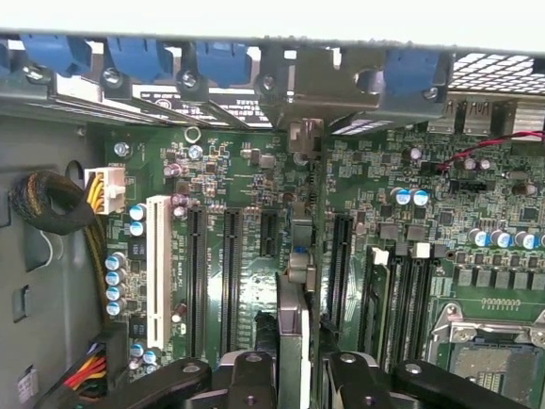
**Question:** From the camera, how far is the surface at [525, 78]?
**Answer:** The depth is 0.133 m.

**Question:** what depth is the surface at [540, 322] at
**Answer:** About 0.211 m from the camera.

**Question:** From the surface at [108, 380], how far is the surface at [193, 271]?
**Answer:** 0.074 m or so.

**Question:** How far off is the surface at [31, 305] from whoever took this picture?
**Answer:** Roughly 0.166 m.

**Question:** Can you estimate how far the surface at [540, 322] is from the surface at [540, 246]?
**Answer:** It's about 0.046 m.

